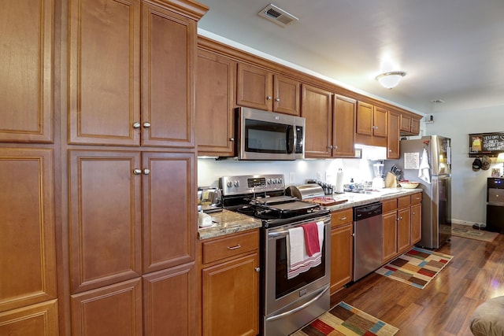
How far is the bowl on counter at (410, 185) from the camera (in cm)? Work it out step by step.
Opposite edges: (399, 183), (419, 184)
Actual size: about 32.0 cm
Size in pixels = sqrt((419 - 399)^2 + (184 - 183)^2) = 20 px
Focal length: about 250 px
Depth = focal length * actual size / size in pixels = 250 * 32.0 / 20 = 400.0 cm
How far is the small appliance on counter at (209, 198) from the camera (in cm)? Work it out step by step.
Opposite edges: (209, 187), (209, 213)
Actual size: about 22.7 cm
Size in pixels = 213 - 187 = 26 px
Depth = focal length * actual size / size in pixels = 250 * 22.7 / 26 = 218.3 cm
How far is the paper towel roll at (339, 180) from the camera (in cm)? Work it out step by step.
Opposite edges: (339, 168), (339, 193)
Actual size: about 32.7 cm
Size in pixels = 193 - 168 = 25 px
Depth = focal length * actual size / size in pixels = 250 * 32.7 / 25 = 327.0 cm
